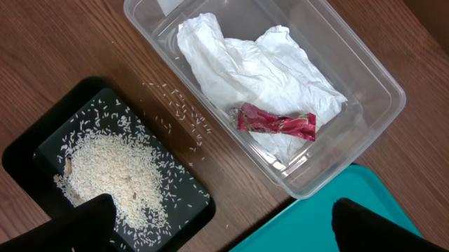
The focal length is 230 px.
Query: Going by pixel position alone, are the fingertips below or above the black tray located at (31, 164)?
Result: Below.
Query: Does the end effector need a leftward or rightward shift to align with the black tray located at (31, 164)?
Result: left
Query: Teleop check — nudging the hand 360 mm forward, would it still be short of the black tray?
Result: No.
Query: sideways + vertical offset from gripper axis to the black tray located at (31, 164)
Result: Left 301 mm and down 136 mm.
